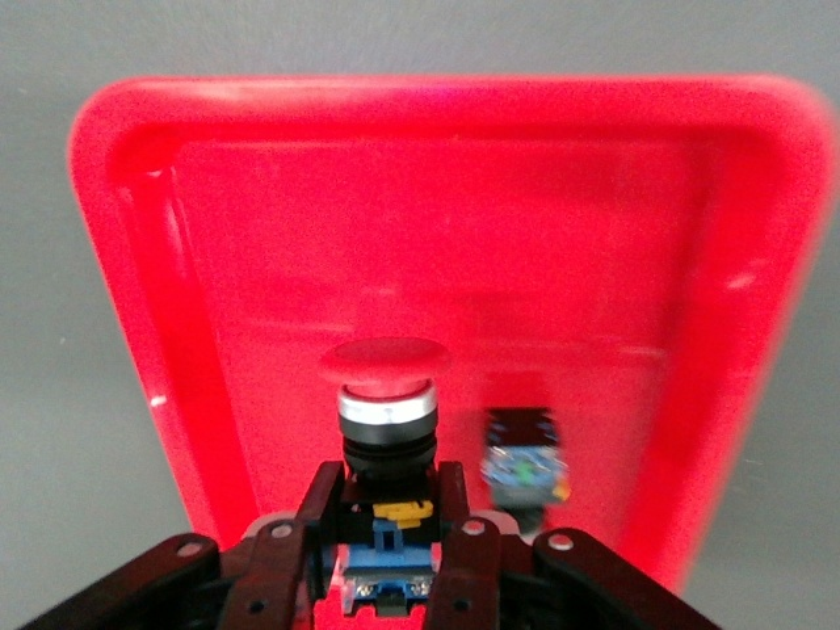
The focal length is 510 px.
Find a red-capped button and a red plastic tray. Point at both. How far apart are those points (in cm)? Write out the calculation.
Red-capped button: pixel (383, 366), depth ≈ 14.2 cm
Red plastic tray: pixel (601, 239), depth ≈ 21.3 cm
Gap across the image ≈ 9.8 cm
Depth gap = 21.3 − 14.2 = 7.1 cm
Straight-line distance = √(gap across the image² + depth gap²) = √(9.8² + 7.1²) = 12.1 cm
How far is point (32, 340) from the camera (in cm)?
25.4
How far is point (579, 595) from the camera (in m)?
0.098
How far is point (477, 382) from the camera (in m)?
0.253
